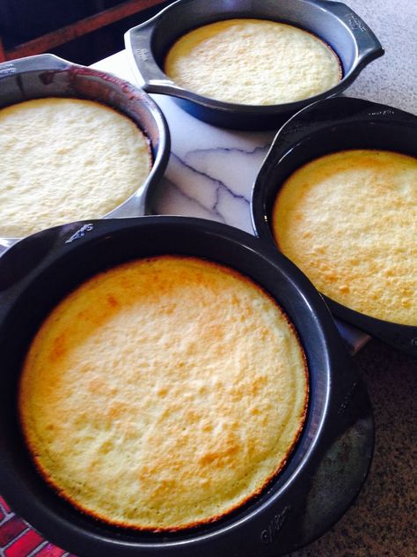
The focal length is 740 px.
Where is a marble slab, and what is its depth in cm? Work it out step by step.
Position in the image: (211, 169)
Opposite edges: (113, 55), (359, 346)
Apparent size = sqrt((359 - 113)^2 + (346 - 55)^2) = 381 px
True size ≈ 39.2 cm
Depth = focal length * true size / apparent size = 740 * 39.2 / 381 = 76.1 cm
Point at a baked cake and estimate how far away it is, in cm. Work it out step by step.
Position in the image: (164, 393)
Opposite edges: (29, 443), (298, 340)
Apparent size = sqrt((298 - 29)^2 + (443 - 340)^2) = 288 px
True size ≈ 23.2 cm
Depth = focal length * true size / apparent size = 740 * 23.2 / 288 = 59.6 cm
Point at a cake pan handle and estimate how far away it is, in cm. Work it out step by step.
Position in the image: (148, 61)
Opposite edges: (133, 27), (163, 93)
Apparent size = sqrt((163 - 133)^2 + (93 - 27)^2) = 72 px
True size ≈ 7.5 cm
Depth = focal length * true size / apparent size = 740 * 7.5 / 72 = 77.1 cm
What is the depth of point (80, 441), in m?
0.578
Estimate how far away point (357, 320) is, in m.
0.615
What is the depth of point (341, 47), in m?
0.863
